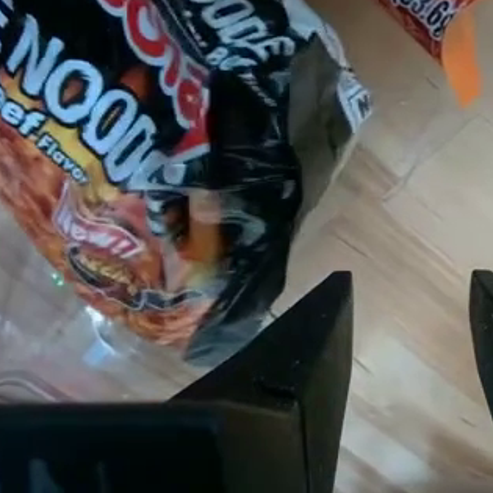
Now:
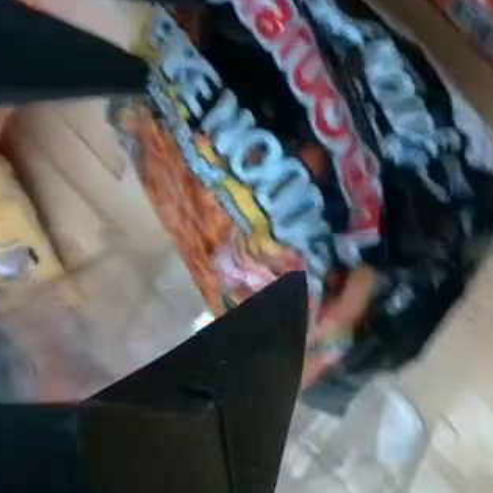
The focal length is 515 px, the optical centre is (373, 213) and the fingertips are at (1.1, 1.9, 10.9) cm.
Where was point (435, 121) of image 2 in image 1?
[268, 29]
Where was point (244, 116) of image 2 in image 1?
[52, 45]
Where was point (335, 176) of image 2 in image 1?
[163, 95]
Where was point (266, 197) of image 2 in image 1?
[94, 136]
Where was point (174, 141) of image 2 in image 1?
out of view
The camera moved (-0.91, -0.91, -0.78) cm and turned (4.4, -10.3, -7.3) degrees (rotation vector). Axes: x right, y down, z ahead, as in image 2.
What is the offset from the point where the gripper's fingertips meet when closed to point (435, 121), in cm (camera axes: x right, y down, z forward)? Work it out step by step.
Match in image 1: (268, 29)
Lens distortion: small
With the camera's turn undone = (268, 29) rotated by (-4.4, 10.3, 7.3) degrees = (384, 69)
Shift in y = 69 − 121 = -52 px
Pixels from centre = 69 − 213 = -144 px
Depth = (focal length × move down − pixels from centre × move ahead) / shift = (515 × (-0.91) − (-144) × (-0.78)) / (-52) = (-468.65 − 112.32) / (-52) = -580.97 / (-52) = 11.2 cm
Right of the camera = (x − centre x) × depth / focal length = (435 − 373) × 11.2 / 515 = 1.3 cm
Down from the camera = (y − centre y) × depth / focal length = (121 − 213) × 11.2 / 515 = -2.0 cm
From the fingertips = (right, down, depth) − fingertips = (1.3, -2.0, 11.2) − (1.1, 1.9, 10.9) = (0.2, -3.9, 0.3) cm
Is that point where the fingertips would close? no
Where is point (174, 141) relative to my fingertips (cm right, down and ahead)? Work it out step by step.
Match in image 1: out of view, so can't triangulate
Estimated depth ≈ 15.2 cm
Right of the camera = (x − centre x) × depth / focal length = (174 − 373) × 15.2 / 515 = -5.9 cm
Down from the camera = (y − centre y) × depth / focal length = (141 − 213) × 15.2 / 515 = -2.1 cm
From the fingertips = (right, down, depth) − fingertips = (-5.9, -2.1, 15.2) − (1.1, 1.9, 10.9) = (-7.0, -4.0, 4.3) cm
Is that point where the fingertips would close? no
